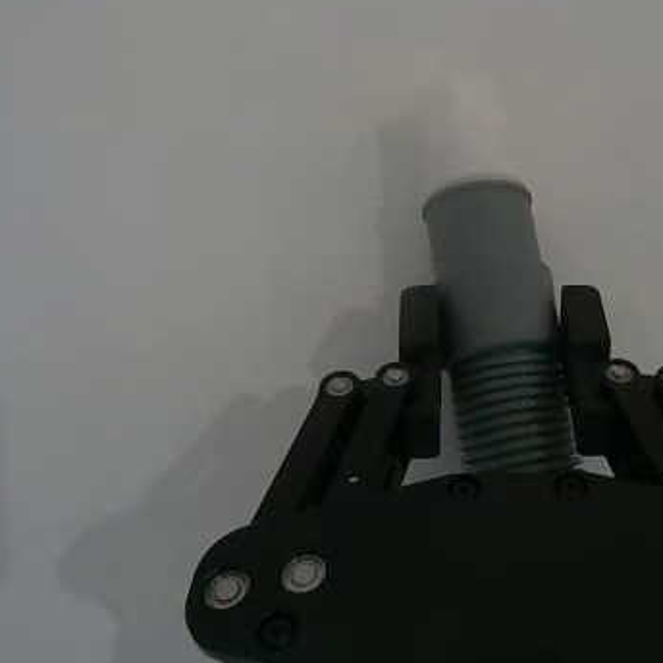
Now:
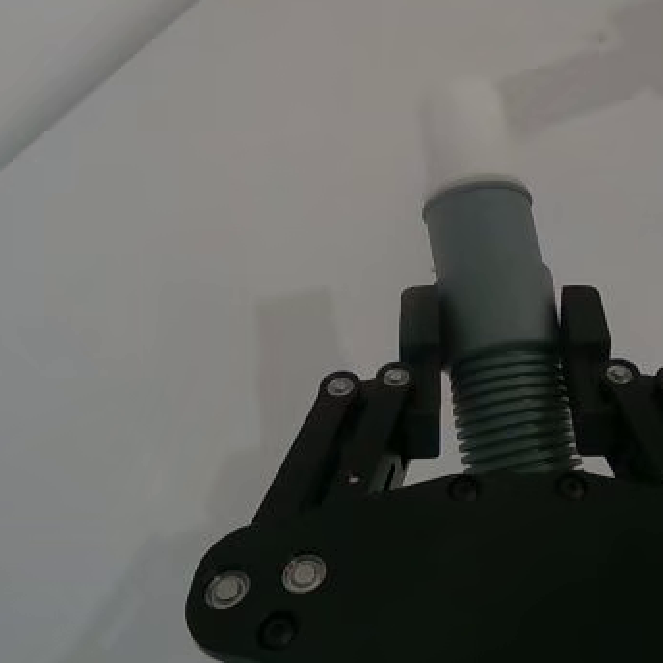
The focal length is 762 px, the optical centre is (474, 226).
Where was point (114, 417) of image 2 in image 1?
[115, 152]
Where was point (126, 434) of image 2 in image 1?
[125, 176]
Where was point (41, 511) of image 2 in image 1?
[9, 244]
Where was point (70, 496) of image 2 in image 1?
[46, 233]
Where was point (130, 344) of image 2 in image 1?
[148, 70]
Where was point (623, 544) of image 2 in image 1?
on the gripper
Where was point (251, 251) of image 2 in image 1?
out of view
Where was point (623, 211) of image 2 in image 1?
out of view
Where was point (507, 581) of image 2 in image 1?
on the gripper
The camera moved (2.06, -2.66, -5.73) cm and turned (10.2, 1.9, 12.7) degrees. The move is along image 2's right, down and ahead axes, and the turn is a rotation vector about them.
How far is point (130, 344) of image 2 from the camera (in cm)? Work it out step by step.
Match in image 1: (148, 70)
Lens distortion: small
Corrected for the turn = (148, 70) rotated by (-10.2, -1.9, -12.7) degrees = (110, 283)
Disparity in y = 283 - 344 = -61 px
Pixels from centre = 283 - 226 = 57 px
Depth = (focal length * move down - pixels from centre * move ahead) / disparity = (762 * (-2.66) - 57 * (-5.73)) / (-61) = (-2026.92 - (-326.61)) / (-61) = -1700.31 / (-61) = 27.9 cm
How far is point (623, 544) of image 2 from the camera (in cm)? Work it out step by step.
Match in image 1: it moves with the camera, so can't triangulate
Estimated depth: about 9.8 cm
